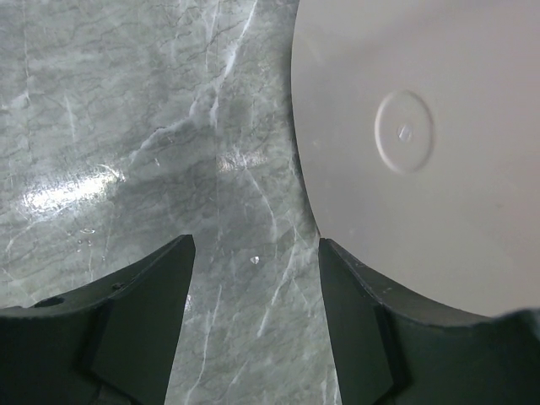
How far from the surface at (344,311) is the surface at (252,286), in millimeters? They're about 177 mm apart.
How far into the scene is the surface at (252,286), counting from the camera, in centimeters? About 27.2 cm from the camera.
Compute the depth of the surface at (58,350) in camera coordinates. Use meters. Depth: 0.056 m.
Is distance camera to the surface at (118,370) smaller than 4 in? Yes.
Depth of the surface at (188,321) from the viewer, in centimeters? The camera is 25.6 cm from the surface at (188,321).
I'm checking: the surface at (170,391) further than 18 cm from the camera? Yes.
